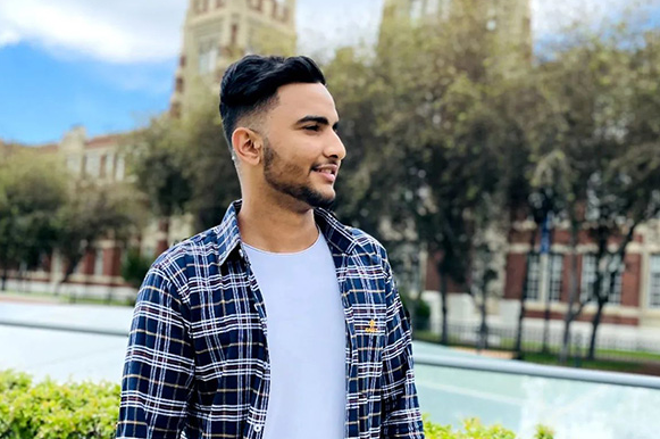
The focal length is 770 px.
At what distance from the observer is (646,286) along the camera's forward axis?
36.3 m

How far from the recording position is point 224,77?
1.94 meters

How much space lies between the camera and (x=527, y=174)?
892 inches

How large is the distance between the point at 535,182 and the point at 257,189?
20737 millimetres

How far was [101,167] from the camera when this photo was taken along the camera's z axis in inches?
2528

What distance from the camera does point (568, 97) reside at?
22980mm

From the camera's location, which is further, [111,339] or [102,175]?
[102,175]

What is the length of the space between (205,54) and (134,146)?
33.1 meters

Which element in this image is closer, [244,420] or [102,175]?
[244,420]

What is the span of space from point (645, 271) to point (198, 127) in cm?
2178

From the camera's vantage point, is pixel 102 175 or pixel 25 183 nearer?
pixel 25 183

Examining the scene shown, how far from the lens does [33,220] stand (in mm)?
45865

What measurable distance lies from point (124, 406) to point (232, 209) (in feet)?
1.90

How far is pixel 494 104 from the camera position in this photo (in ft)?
81.1

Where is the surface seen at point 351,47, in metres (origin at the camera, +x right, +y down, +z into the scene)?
(0.74, -5.90, 26.69)

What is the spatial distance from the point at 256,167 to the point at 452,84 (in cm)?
2392

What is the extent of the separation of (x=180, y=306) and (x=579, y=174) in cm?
2385

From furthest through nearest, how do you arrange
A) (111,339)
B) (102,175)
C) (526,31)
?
(102,175), (526,31), (111,339)

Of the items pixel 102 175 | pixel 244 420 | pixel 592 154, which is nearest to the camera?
pixel 244 420

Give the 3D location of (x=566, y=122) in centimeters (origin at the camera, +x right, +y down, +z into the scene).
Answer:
(698, -287, 2285)

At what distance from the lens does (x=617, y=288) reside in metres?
37.0

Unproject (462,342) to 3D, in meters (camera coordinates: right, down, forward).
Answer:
(5.46, 5.06, 31.55)

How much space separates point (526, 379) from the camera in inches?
166
